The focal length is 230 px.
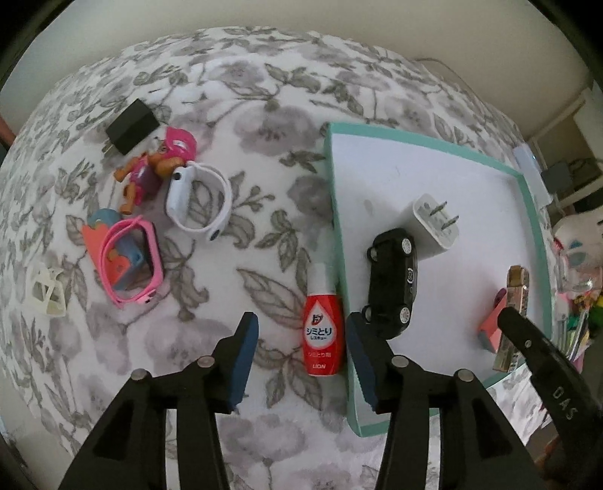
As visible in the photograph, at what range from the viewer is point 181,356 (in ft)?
0.462

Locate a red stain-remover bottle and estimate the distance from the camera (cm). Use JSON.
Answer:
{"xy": [323, 332], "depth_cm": 13.8}

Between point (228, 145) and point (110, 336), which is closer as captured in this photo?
point (110, 336)

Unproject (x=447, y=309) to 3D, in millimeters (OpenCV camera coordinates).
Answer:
(126, 43, 167)

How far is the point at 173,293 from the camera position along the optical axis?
15.0cm

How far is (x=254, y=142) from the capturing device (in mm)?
183

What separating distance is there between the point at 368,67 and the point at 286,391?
387 millimetres

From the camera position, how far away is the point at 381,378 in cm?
7.0

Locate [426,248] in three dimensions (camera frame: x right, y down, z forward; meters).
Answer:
(0.087, -0.008, 0.144)

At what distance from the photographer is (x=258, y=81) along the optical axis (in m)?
0.201

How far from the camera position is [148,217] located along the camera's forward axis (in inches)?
6.26

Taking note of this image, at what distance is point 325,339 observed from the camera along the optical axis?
0.137 m

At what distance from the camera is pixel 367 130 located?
16.8cm

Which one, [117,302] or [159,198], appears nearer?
[117,302]

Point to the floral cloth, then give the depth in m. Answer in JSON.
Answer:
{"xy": [264, 113], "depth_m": 0.181}

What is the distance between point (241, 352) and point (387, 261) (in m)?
0.108

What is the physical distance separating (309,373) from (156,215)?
166 millimetres

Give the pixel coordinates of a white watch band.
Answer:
(200,204)

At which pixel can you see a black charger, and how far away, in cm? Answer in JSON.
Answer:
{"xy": [129, 126], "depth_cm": 14.9}

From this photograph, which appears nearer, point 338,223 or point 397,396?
point 397,396

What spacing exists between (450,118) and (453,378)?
0.330 meters
